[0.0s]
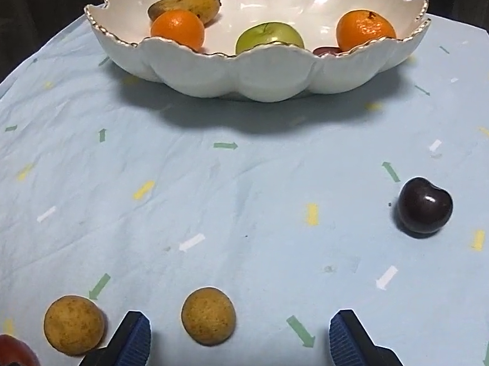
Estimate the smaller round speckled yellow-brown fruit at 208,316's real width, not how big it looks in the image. 2.3 centimeters
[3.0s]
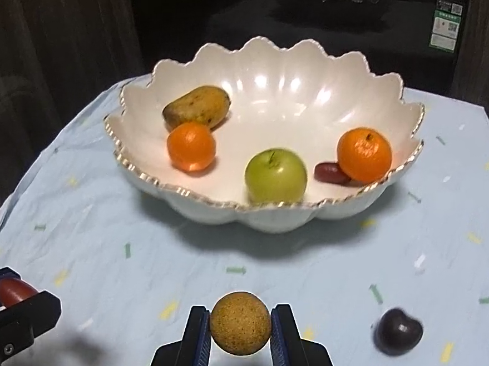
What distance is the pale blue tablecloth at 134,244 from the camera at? 27.0 centimeters
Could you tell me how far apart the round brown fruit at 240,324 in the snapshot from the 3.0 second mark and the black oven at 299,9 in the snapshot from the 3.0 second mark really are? 53.2 centimeters
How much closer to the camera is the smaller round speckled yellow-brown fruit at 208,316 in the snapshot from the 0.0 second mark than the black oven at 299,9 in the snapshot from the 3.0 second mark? 34.1 centimeters
